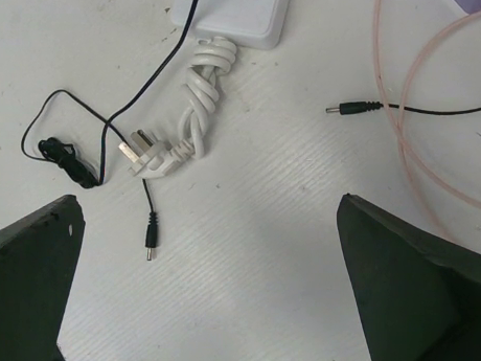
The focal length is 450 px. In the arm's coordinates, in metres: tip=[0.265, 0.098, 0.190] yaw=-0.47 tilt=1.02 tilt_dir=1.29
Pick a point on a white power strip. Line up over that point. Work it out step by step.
White power strip: pixel (243, 1)
Where the gripper would land: (285, 198)
Error right in the image ≈ -0.022 m
Error up in the image ≈ 0.136 m
Image right, in the arm's axes = (cos(yaw), sin(yaw)) = (cos(-0.47), sin(-0.47)) = (0.892, -0.453)
Image up, in the arm's axes = (-sin(yaw), cos(yaw)) = (0.453, 0.892)
Move = error right * image right + error up * image up = -0.022 * (0.892, -0.453) + 0.136 * (0.453, 0.892) = (0.042, 0.131) m
New position = tip + move = (0.265, 0.098) + (0.042, 0.131) = (0.307, 0.229) m
Distance to move = sqrt(0.042^2 + 0.131^2) = 0.138 m
Lined up before moving (within 0.02 m)? 0.138 >= 0.02, so no
